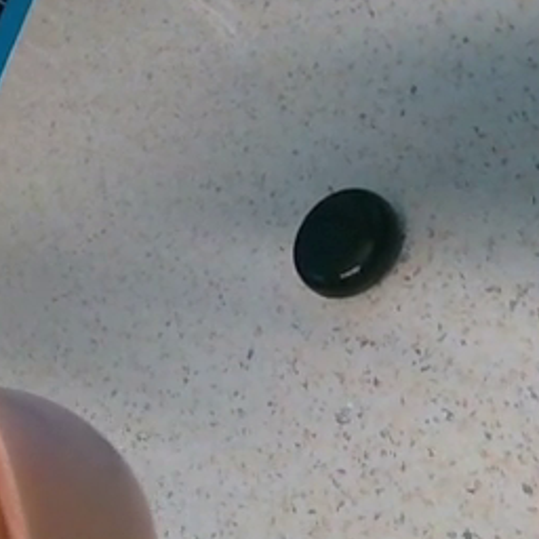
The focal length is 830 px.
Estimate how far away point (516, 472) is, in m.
0.283
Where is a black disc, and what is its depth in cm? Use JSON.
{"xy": [352, 234], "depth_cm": 34.7}
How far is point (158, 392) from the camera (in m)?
0.427
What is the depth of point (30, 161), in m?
0.617
